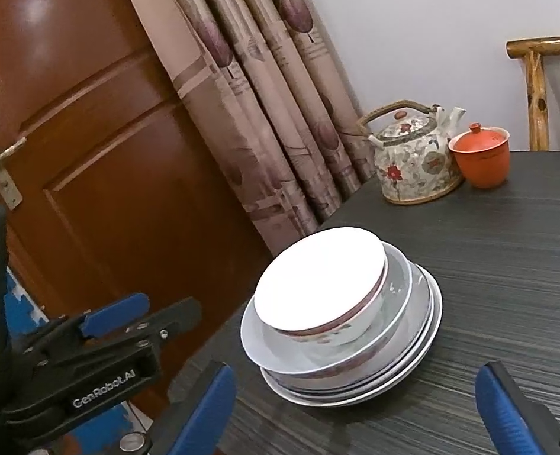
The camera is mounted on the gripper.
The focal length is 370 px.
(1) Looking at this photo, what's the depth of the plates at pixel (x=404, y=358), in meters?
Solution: 0.246 m.
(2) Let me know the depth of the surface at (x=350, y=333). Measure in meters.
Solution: 0.242 m.
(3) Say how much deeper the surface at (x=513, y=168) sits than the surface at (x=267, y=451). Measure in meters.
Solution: 0.185 m.
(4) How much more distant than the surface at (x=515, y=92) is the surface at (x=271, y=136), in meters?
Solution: 0.277 m.
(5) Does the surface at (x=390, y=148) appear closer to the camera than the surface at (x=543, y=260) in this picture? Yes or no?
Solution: No.
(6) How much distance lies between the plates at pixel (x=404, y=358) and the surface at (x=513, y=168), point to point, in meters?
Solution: 0.382 m.
